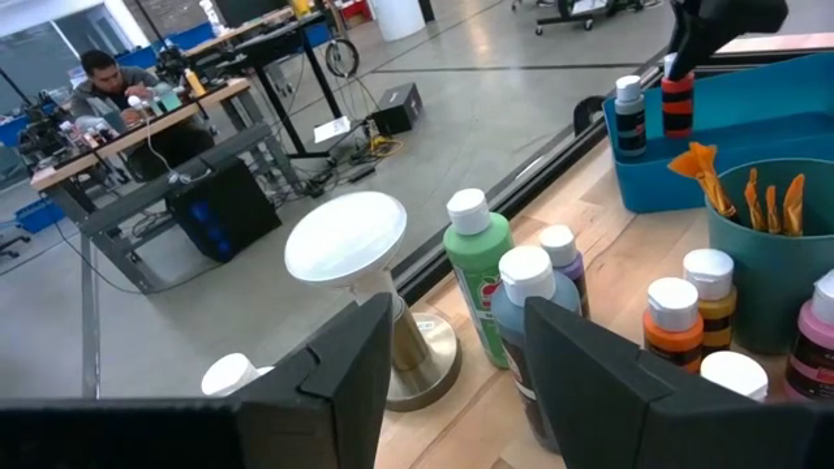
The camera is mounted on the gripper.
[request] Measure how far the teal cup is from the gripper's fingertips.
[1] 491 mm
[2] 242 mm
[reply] 2
